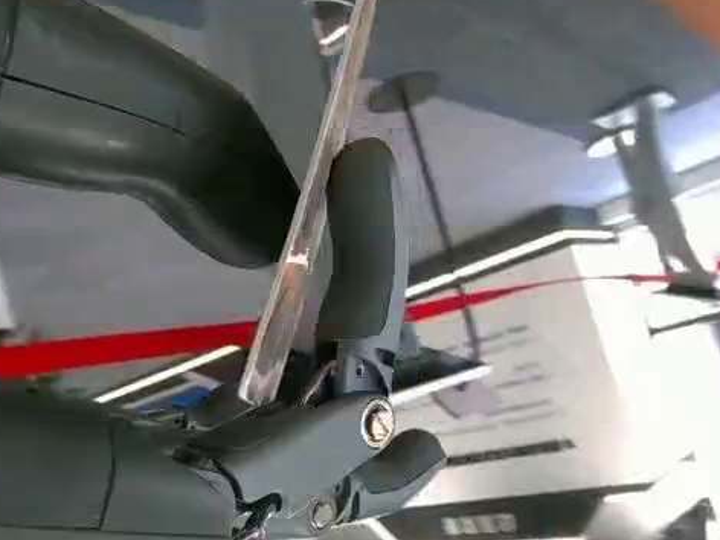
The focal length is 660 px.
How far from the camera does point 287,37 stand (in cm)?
128.5

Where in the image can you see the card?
(319, 183)

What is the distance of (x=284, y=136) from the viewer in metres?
1.21

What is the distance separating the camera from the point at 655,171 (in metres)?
3.36

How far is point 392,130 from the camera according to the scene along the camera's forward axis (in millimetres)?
2877

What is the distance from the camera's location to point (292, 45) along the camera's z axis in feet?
4.22
